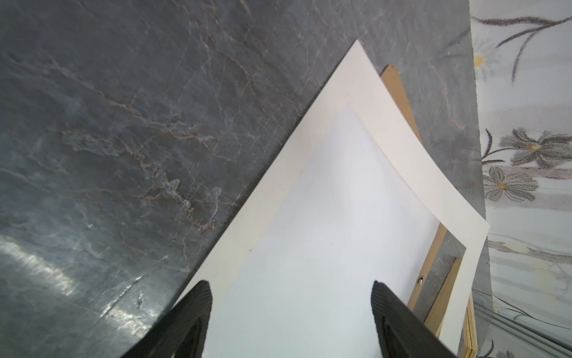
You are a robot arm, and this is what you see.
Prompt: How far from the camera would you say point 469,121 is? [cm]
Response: Roughly 37.2 centimeters

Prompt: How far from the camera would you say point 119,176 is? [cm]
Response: Roughly 10.4 centimeters

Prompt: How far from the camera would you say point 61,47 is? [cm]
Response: Roughly 8.8 centimeters

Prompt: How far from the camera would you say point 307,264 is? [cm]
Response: Roughly 17.7 centimeters

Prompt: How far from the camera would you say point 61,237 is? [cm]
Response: Roughly 9.4 centimeters

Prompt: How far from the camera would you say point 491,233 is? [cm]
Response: Roughly 56.4 centimeters

